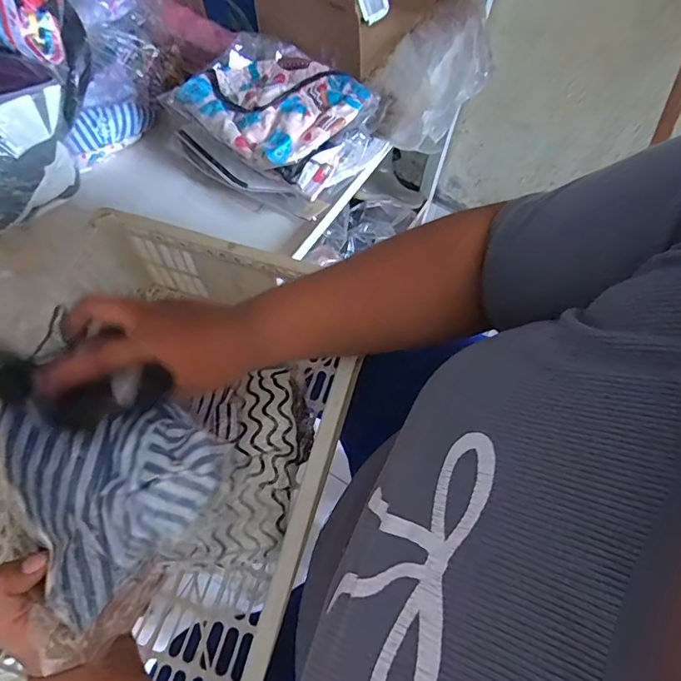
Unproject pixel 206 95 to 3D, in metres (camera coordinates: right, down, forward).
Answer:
(-0.189, -0.348, 0.660)

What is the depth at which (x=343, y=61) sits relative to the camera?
76.3cm

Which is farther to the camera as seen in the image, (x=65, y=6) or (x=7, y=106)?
(x=65, y=6)

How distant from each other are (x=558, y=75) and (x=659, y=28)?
178 mm

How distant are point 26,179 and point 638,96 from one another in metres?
1.09

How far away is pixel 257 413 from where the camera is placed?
491 mm

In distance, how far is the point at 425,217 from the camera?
1361 mm

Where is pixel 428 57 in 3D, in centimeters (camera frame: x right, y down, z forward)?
(13.8, -44.6, 73.2)

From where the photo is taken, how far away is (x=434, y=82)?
705 millimetres

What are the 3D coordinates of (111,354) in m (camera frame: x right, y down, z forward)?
(-0.158, 0.010, 0.322)

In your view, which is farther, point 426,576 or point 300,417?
point 300,417

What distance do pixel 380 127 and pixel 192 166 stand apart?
0.29m

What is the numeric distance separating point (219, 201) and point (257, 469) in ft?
1.43

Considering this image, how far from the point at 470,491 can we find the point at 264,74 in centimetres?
66.9

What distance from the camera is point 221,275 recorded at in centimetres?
52.8

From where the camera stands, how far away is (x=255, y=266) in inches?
19.13

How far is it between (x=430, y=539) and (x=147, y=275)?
19.25 inches

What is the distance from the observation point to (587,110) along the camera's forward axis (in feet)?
3.25

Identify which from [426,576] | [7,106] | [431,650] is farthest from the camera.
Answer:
[7,106]

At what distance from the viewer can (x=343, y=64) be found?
2.525 ft

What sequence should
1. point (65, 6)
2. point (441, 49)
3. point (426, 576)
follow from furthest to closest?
point (441, 49)
point (65, 6)
point (426, 576)

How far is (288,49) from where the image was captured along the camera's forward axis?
2.349ft
